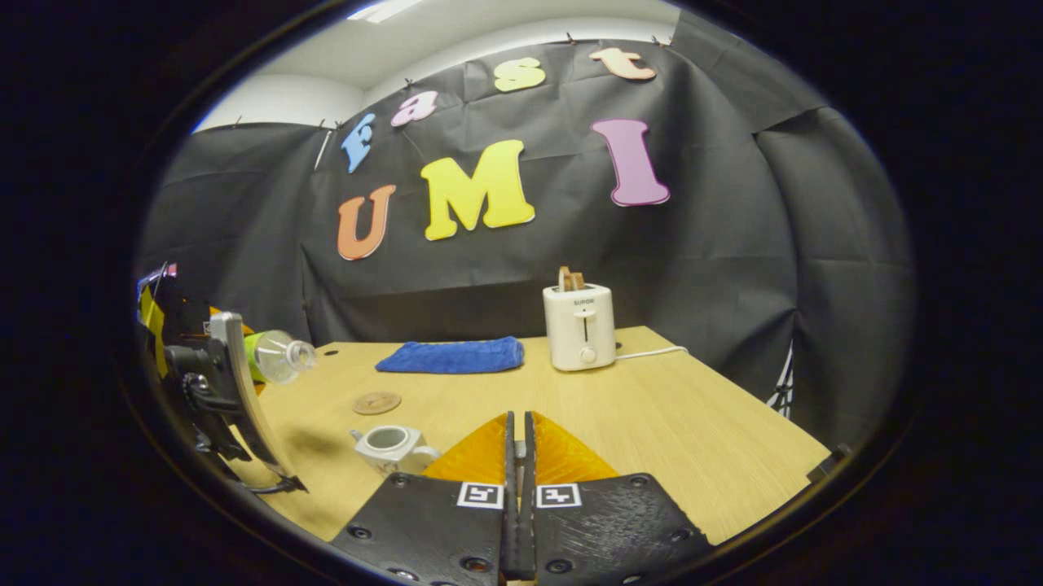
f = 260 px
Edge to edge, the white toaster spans 0.125 m.
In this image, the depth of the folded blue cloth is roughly 0.574 m.
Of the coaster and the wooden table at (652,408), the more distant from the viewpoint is the coaster.
